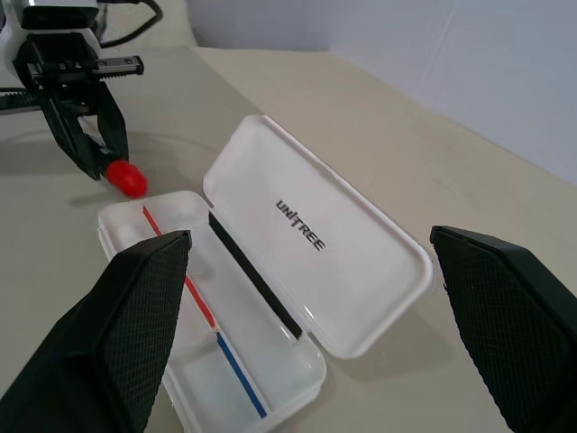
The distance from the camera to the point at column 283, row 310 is 26 cm.
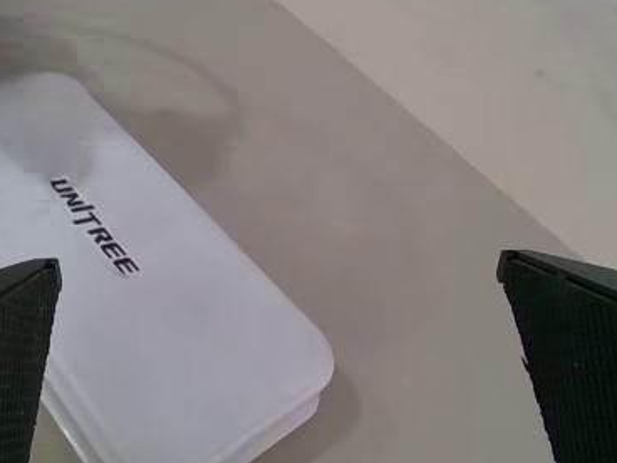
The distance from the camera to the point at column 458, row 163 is 37 cm.
